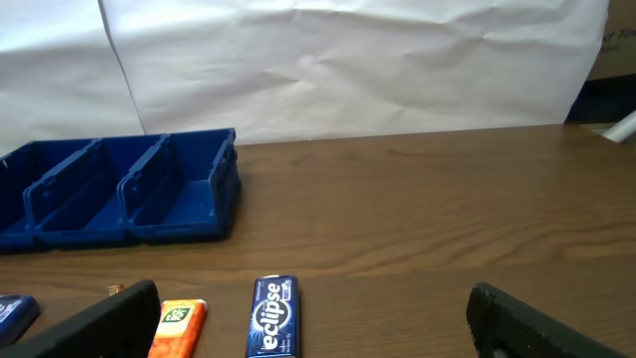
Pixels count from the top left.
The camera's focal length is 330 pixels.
Operator question: how far should I jog the arm left/right and up/down to center on the blue pack? Round it. Tell me briefly.
Move 1 in to the left and 6 in down to align with the blue pack.

